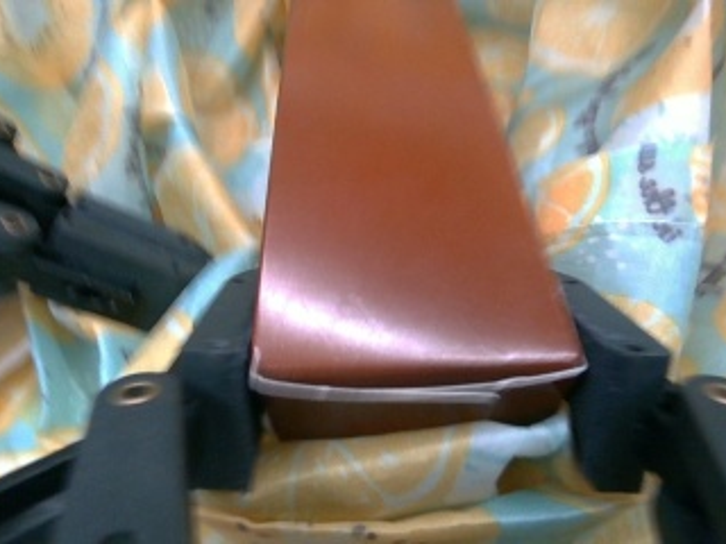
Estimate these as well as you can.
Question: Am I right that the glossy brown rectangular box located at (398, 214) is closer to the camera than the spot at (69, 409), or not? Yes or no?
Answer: Yes.

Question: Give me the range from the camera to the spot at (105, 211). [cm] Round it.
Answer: Approx. 12 cm.

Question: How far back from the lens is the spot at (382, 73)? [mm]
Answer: Approx. 118 mm.

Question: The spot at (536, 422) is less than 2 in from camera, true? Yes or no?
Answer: No.

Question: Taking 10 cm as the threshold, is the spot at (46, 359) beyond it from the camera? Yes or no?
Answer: Yes.

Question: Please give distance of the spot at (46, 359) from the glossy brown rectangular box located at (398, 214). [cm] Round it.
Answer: Approx. 10 cm.

